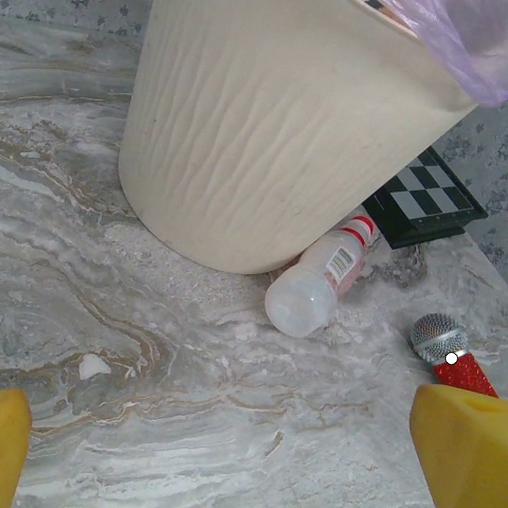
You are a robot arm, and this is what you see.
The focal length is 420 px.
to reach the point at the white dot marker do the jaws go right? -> yes
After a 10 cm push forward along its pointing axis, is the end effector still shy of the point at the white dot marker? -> yes
